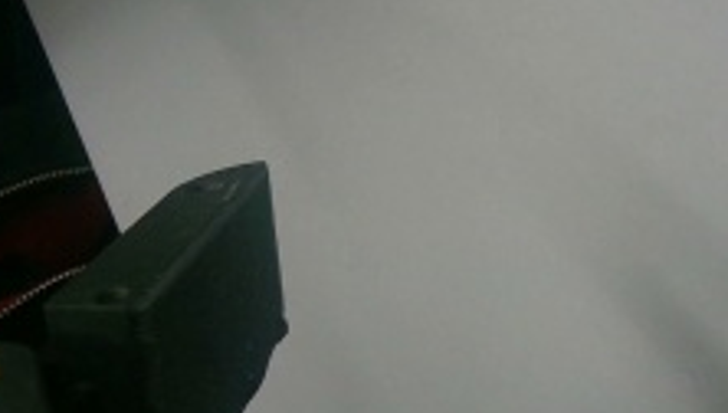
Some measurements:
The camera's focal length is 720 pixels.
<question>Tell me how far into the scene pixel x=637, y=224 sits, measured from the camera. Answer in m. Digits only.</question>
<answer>0.162</answer>
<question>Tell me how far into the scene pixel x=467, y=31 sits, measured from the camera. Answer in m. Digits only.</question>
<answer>0.220</answer>
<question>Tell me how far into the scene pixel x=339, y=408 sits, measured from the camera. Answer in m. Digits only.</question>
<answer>0.182</answer>
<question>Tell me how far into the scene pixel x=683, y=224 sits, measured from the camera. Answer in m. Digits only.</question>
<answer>0.156</answer>
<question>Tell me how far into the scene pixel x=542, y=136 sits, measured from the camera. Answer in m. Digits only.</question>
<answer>0.188</answer>
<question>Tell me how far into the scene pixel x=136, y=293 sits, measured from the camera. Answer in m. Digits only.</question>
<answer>0.073</answer>
